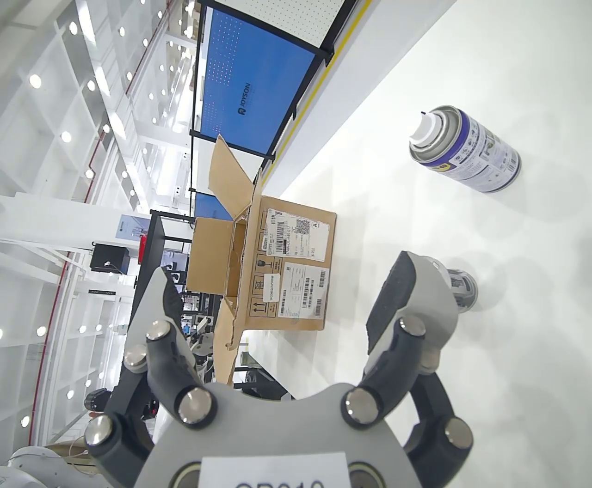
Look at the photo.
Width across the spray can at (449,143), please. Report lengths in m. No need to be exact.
0.05 metres.
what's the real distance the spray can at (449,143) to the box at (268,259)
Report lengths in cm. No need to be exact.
30 centimetres.
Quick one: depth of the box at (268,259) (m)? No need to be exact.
0.40 metres.
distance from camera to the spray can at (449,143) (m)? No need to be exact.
0.16 metres.
